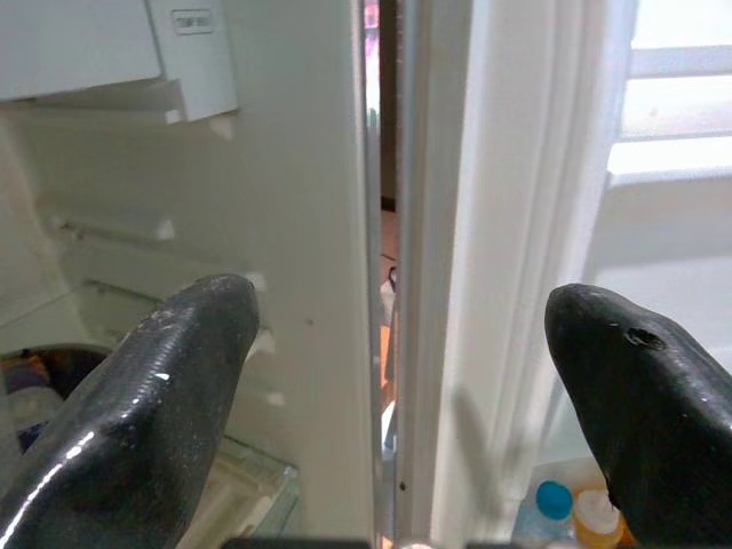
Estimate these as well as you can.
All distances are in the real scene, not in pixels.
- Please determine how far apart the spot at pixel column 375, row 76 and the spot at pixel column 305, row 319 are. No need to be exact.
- 188 mm
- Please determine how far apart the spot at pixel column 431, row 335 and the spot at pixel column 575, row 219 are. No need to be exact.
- 145 mm
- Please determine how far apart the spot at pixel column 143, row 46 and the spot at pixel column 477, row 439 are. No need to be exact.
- 310 mm
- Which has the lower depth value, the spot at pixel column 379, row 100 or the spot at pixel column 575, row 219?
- the spot at pixel column 575, row 219
